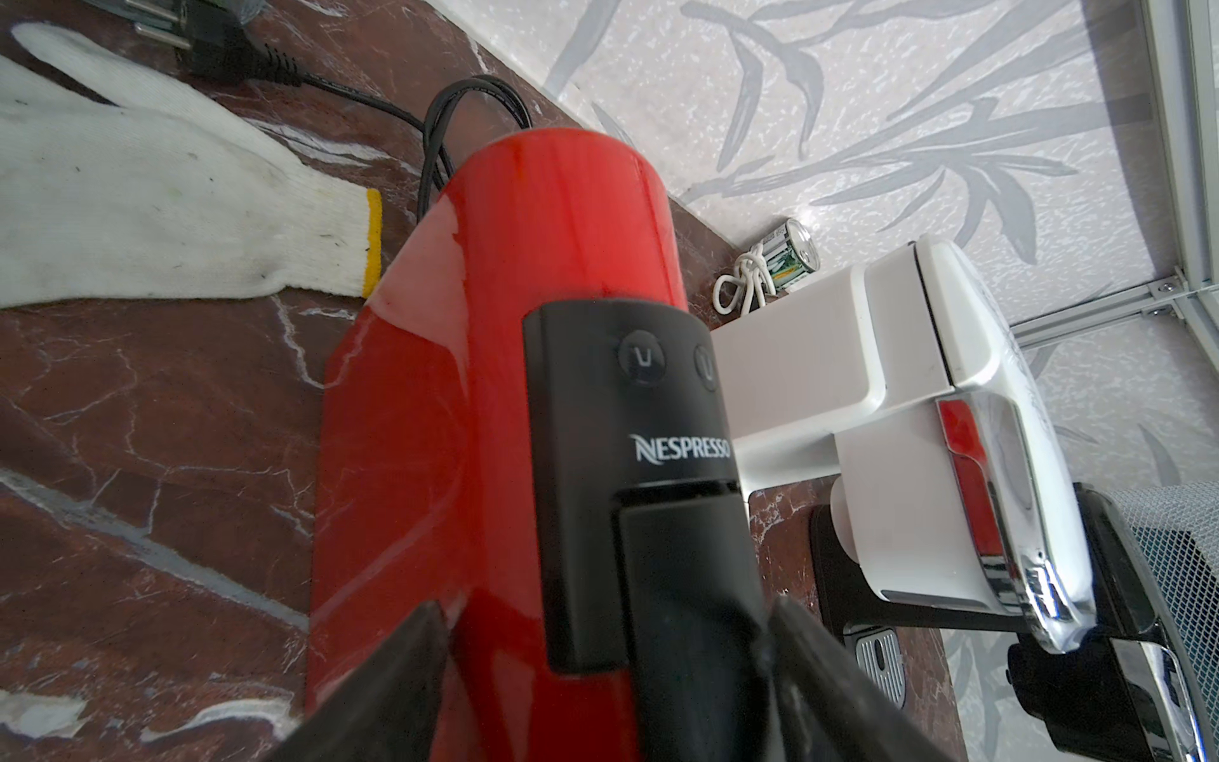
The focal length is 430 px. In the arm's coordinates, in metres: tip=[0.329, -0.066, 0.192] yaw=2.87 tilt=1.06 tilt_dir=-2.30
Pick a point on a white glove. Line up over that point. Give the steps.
White glove: at (154, 199)
Where the gripper would land: (607, 620)
Gap right in the picture ≈ -0.143 m
Gap up in the picture ≈ 0.168 m
Picture right, in the arm's axes = (cos(yaw), sin(yaw)) = (cos(2.87), sin(2.87)) = (-0.963, 0.268)
Picture up, in the arm's axes = (-sin(yaw), cos(yaw)) = (-0.268, -0.963)
Move = gap right × picture right + gap up × picture up = -0.143 × (-0.963, 0.268) + 0.168 × (-0.268, -0.963) = (0.093, -0.200) m
Target = tip + move = (0.329, -0.066) + (0.093, -0.200) = (0.422, -0.266) m
Length of the move = √(0.093² + (-0.200)²) = 0.221 m
Lined up to begin with (within 0.02 m)? 0.221 ≥ 0.02, so no
